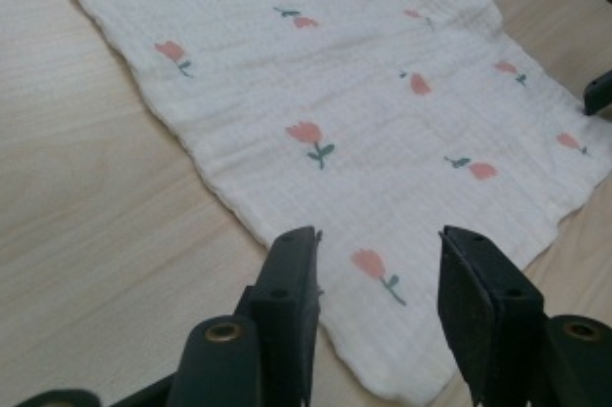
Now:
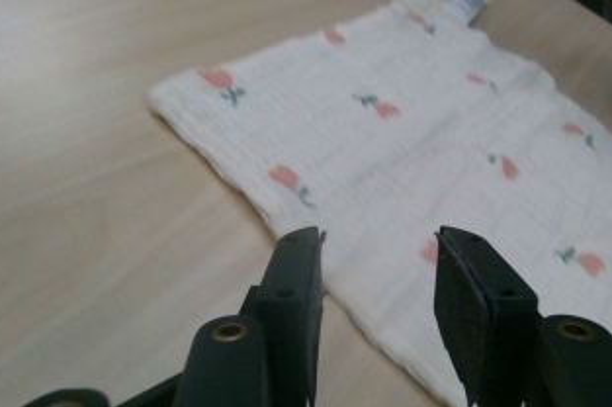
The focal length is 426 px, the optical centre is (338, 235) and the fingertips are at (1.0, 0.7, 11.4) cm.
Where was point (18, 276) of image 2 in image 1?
[16, 204]
